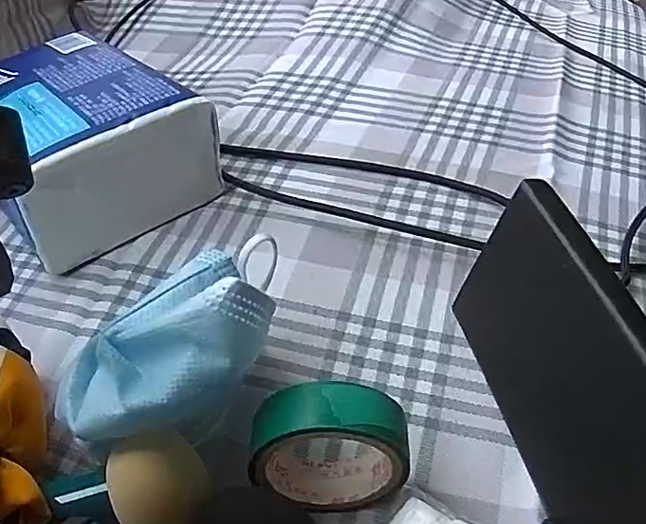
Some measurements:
Out of point 505,149 and point 514,222, closest to the camera is point 514,222.
Straight-line distance, point 194,453 to point 305,153: 204 mm.
The distance of point 514,222 from point 353,105 is about 194 mm.
